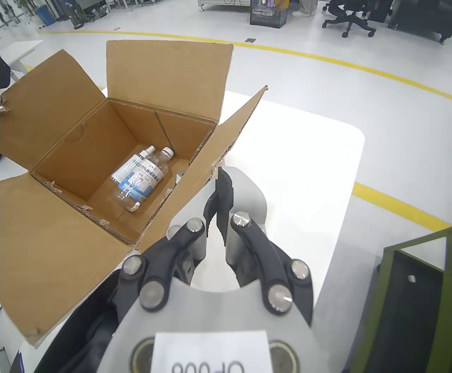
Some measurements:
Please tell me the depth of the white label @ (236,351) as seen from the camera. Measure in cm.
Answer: About 4.4 cm
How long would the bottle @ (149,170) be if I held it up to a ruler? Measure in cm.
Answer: About 17.3 cm
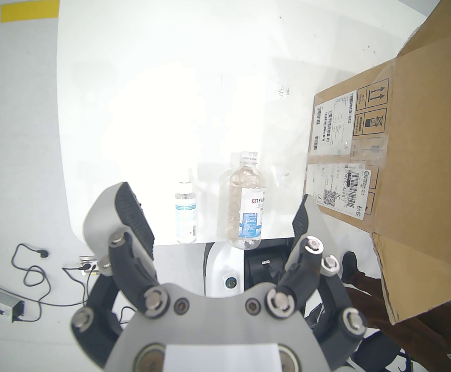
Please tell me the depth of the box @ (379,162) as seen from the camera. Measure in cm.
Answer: About 21.6 cm
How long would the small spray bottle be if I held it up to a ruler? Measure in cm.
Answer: About 13.0 cm
